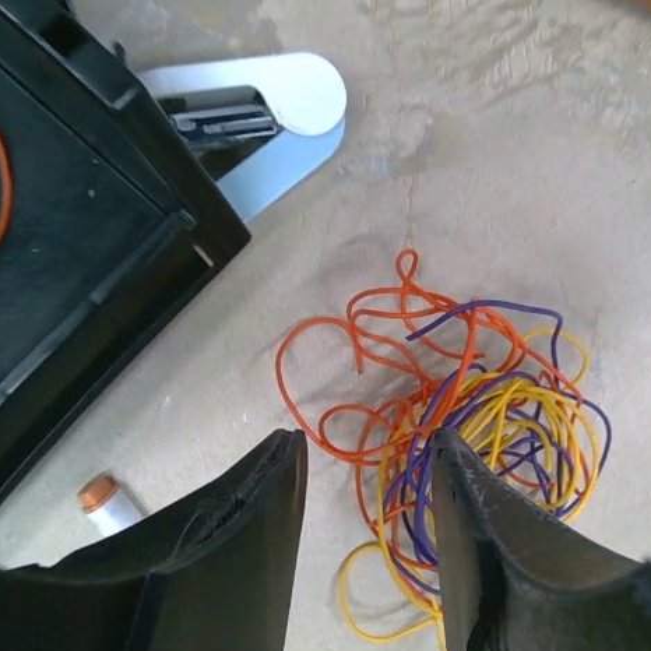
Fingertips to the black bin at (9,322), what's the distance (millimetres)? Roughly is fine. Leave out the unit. 126
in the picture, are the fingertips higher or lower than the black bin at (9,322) lower
